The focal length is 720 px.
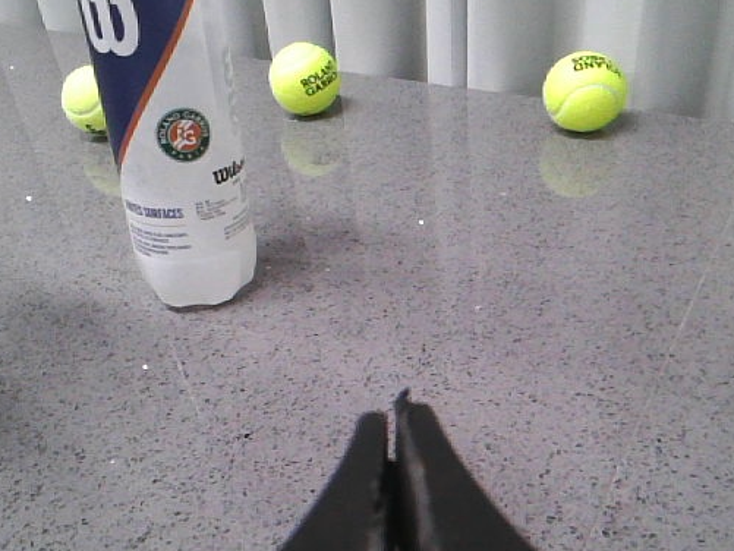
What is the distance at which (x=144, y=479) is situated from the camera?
1.130 feet

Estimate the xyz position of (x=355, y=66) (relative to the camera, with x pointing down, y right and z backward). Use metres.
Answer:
(-0.235, -0.013, -0.811)

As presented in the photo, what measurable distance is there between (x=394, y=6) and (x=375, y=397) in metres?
0.52

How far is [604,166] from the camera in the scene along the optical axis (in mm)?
572

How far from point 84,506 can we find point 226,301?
0.16 meters

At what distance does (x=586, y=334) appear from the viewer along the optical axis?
0.40 metres

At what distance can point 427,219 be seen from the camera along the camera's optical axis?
0.53 meters

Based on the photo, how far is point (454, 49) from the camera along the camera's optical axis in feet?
2.40

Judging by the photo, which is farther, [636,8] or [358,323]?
[636,8]

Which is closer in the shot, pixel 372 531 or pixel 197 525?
pixel 372 531

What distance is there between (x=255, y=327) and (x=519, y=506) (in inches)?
7.56

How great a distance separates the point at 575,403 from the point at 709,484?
70mm

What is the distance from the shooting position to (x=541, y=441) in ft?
1.12

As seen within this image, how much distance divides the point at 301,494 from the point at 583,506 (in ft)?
0.41

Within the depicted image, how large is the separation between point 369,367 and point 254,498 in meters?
0.10

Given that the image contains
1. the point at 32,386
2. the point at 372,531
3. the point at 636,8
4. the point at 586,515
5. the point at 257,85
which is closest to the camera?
the point at 372,531

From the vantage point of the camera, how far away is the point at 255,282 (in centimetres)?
47.5

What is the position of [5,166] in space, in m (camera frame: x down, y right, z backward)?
(-0.099, -0.328, -0.667)

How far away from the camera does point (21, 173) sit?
64.9 cm

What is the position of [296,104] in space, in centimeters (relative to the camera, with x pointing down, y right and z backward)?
(-16.2, -6.7, -68.6)

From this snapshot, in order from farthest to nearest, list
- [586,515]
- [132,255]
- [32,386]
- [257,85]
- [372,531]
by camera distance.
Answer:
1. [257,85]
2. [132,255]
3. [32,386]
4. [586,515]
5. [372,531]

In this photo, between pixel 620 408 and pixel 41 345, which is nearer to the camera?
pixel 620 408

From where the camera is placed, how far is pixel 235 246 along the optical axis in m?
0.44
